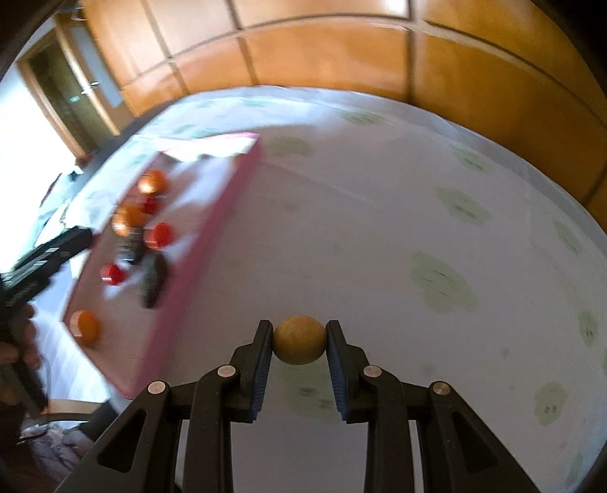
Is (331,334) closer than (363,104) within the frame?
Yes

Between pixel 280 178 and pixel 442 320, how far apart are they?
0.679ft

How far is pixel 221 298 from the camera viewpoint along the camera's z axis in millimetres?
184

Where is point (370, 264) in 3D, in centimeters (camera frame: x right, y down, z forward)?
(5.6, -0.1, 17.9)

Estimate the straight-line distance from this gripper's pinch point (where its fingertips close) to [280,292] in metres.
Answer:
0.054

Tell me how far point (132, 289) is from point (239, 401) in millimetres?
210

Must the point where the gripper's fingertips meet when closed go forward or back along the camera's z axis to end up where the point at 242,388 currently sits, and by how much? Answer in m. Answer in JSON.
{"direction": "back", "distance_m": 0.059}

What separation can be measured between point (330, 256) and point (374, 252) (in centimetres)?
3.6

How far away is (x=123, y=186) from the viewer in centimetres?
33.4

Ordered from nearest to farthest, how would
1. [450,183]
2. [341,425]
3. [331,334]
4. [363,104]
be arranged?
1. [331,334]
2. [341,425]
3. [450,183]
4. [363,104]

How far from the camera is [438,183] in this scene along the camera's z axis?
205 millimetres

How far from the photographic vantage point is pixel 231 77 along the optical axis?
17.25 inches

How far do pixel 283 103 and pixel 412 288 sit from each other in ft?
1.208

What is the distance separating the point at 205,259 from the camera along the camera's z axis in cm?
20.5

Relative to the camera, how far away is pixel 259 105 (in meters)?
0.351

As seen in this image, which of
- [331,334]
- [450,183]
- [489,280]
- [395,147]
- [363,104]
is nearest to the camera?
[331,334]

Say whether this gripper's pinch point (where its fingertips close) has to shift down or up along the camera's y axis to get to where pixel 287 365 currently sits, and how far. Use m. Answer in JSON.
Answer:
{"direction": "down", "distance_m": 0.033}

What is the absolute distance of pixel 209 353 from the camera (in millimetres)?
163

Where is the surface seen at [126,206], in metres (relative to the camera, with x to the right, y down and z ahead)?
(-0.215, -0.074, 0.227)

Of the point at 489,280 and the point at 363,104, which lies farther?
the point at 363,104

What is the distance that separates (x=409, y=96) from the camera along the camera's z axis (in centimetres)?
27.9

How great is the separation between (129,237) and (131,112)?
142.1cm

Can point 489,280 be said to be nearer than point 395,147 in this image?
Yes

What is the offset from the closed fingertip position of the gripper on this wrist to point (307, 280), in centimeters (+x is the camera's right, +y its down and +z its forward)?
(0.5, -2.5, 5.1)

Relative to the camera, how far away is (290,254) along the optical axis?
0.634 feet

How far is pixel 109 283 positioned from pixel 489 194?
0.441 m

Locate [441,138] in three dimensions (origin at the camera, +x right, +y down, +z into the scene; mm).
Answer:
(193, -173, 239)
